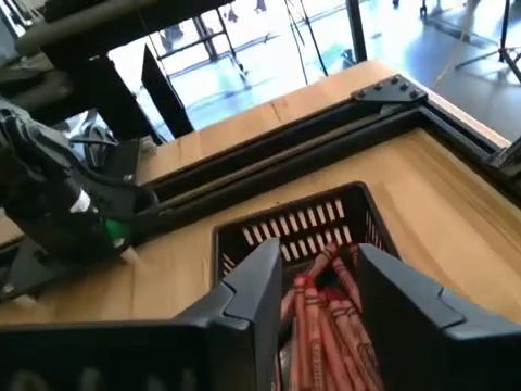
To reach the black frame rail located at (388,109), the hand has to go right.
